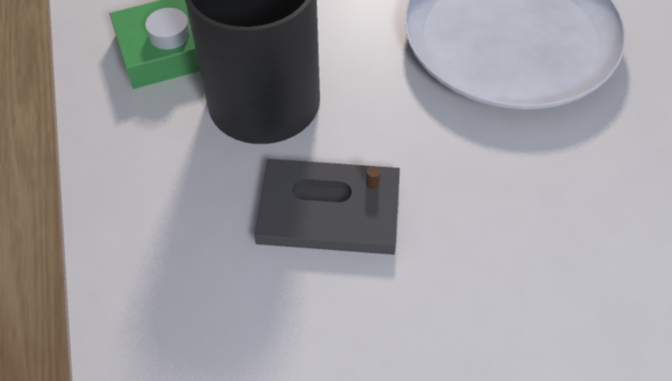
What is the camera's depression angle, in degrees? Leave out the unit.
55
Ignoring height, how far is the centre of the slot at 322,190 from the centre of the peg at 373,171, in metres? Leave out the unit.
0.034
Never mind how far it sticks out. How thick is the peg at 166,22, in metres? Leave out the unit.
0.031
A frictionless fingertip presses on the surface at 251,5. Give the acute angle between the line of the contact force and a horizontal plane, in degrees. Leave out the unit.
0
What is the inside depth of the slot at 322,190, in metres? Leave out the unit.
0.008
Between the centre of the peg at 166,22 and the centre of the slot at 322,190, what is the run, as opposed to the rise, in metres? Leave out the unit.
0.177
